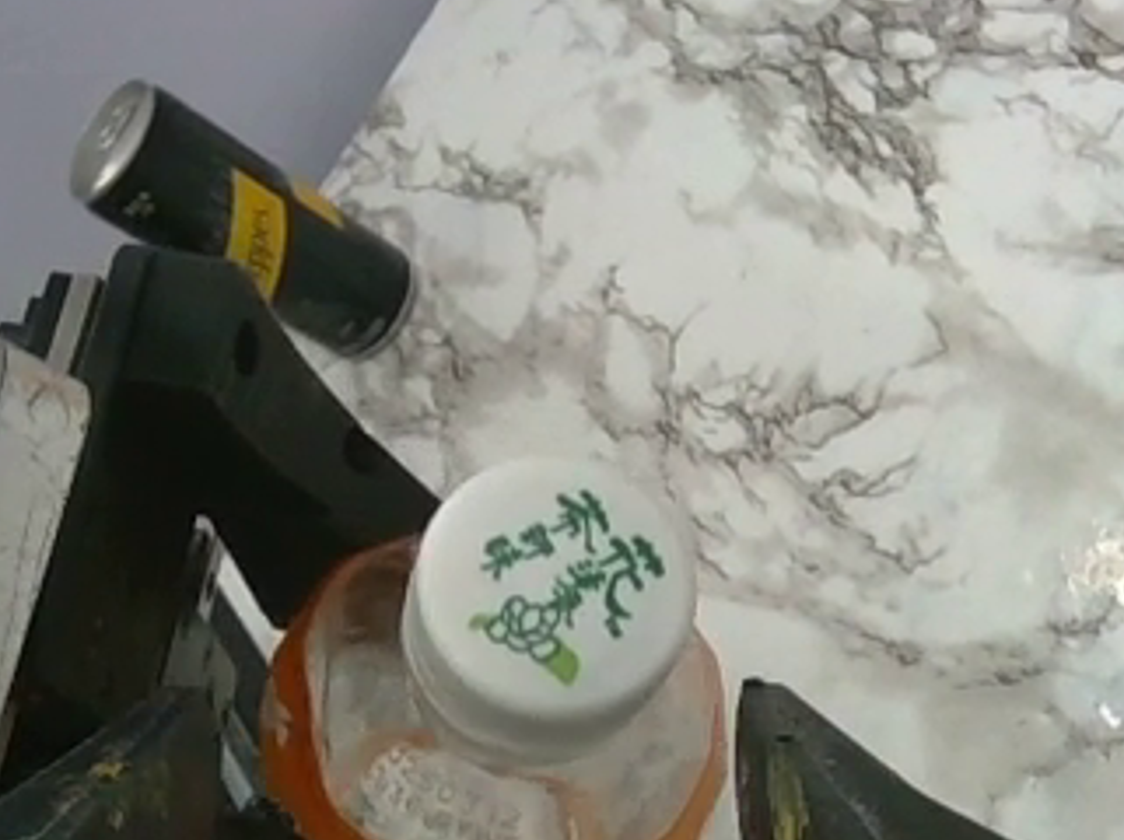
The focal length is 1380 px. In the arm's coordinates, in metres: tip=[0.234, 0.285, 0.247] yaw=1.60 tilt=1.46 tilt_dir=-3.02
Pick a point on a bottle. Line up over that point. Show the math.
Bottle: pixel (491, 722)
Where the gripper would land: (471, 721)
Offset right in the picture ≈ 0.007 m
Offset up in the picture ≈ -0.003 m
Picture right, in the arm's axes = (cos(yaw), sin(yaw)) = (cos(1.60), sin(1.60)) = (-0.029, 1.000)
Picture up, in the arm's axes = (-sin(yaw), cos(yaw)) = (-1.000, -0.029)
Move = offset right × picture right + offset up × picture up = 0.007 × (-0.029, 1.000) + (-0.003) × (-1.000, -0.029) = (0.003, 0.007) m
Goal = tip + move = (0.234, 0.285) + (0.003, 0.007) = (0.237, 0.292) m
Distance to move = √(0.003² + 0.007²) = 0.008 m
Lined up before moving (within 0.02 m)? 0.008 < 0.02, so yes
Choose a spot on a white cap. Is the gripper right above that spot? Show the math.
White cap: pixel (554, 586)
Where the gripper would land: (471, 721)
Offset right in the picture ≈ 0.017 m
Offset up in the picture ≈ 0.008 m
Picture right, in the arm's axes = (cos(yaw), sin(yaw)) = (cos(1.60), sin(1.60)) = (-0.029, 1.000)
Picture up, in the arm's axes = (-sin(yaw), cos(yaw)) = (-1.000, -0.029)
Move = offset right × picture right + offset up × picture up = 0.017 × (-0.029, 1.000) + 0.008 × (-1.000, -0.029) = (-0.008, 0.017) m
Goal = tip + move = (0.234, 0.285) + (-0.008, 0.017) = (0.226, 0.302) m
Distance to move = √((-0.008)² + 0.017²) = 0.019 m
Lined up (within 0.02 m)? 0.019 < 0.02, so yes
